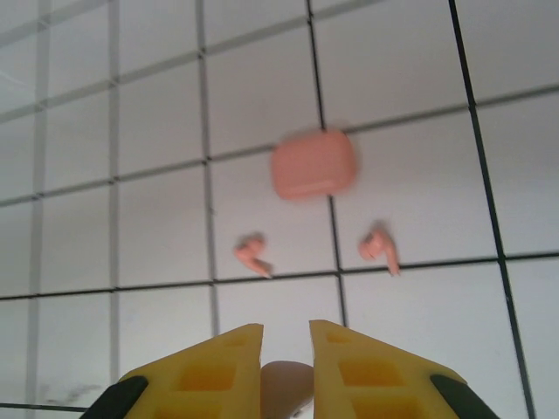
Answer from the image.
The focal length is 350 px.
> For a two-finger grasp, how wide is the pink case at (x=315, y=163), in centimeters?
Looks like 5.8 centimeters.
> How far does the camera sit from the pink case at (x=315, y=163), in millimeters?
About 234 millimeters from the camera.
